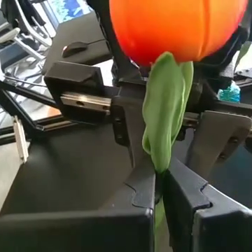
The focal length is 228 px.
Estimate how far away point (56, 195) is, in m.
0.58
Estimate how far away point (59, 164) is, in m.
0.66
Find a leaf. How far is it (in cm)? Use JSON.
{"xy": [164, 112], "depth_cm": 8.8}
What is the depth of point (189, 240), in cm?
6.5
